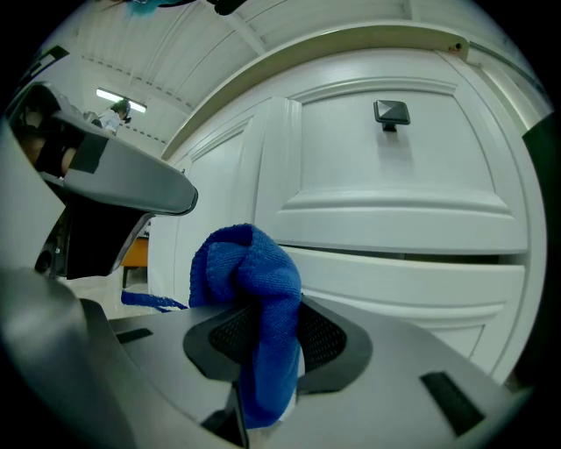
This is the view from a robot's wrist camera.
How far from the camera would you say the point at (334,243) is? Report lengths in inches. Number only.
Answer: 3.8
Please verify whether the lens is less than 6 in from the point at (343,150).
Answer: yep
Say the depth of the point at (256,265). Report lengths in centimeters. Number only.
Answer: 7.7
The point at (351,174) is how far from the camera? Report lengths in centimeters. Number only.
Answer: 10.1
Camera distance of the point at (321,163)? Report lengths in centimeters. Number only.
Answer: 11.6
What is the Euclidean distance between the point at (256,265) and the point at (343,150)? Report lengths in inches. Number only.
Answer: 4.9
